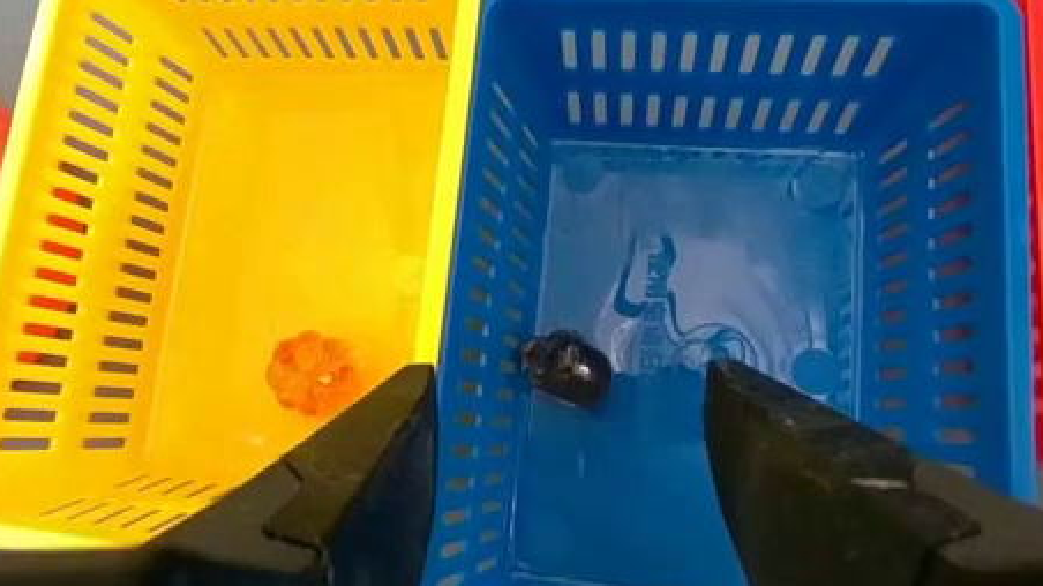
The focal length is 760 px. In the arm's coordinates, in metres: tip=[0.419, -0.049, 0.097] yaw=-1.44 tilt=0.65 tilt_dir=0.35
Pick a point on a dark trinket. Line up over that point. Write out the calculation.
Dark trinket: pixel (566, 365)
Where the gripper would land: (594, 449)
Gap right in the image ≈ -0.005 m
Gap up in the image ≈ 0.020 m
Image right, in the arm's axes = (cos(yaw), sin(yaw)) = (cos(-1.44), sin(-1.44)) = (0.130, -0.991)
Image up, in the arm's axes = (-sin(yaw), cos(yaw)) = (0.991, 0.130)
Move = gap right × image right + gap up × image up = -0.005 × (0.130, -0.991) + 0.020 × (0.991, 0.130) = (0.019, 0.008) m
Goal = tip + move = (0.419, -0.049) + (0.019, 0.008) = (0.438, -0.041) m
Distance to move = √(0.019² + 0.008²) = 0.021 m
Already lined up (within 0.02 m)? 0.021 ≥ 0.02, so no
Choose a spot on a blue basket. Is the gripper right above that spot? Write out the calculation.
Blue basket: pixel (744, 307)
Where the gripper would land: (594, 449)
Gap right in the image ≈ 0.041 m
Gap up in the image ≈ 0.036 m
Image right, in the arm's axes = (cos(yaw), sin(yaw)) = (cos(-1.44), sin(-1.44)) = (0.130, -0.991)
Image up, in the arm's axes = (-sin(yaw), cos(yaw)) = (0.991, 0.130)
Move = gap right × image right + gap up × image up = 0.041 × (0.130, -0.991) + 0.036 × (0.991, 0.130) = (0.041, -0.036) m
Goal = tip + move = (0.419, -0.049) + (0.041, -0.036) = (0.460, -0.085) m
Distance to move = √(0.041² + (-0.036)²) = 0.055 m
Lined up (within 0.02 m)? 0.055 ≥ 0.02, so no
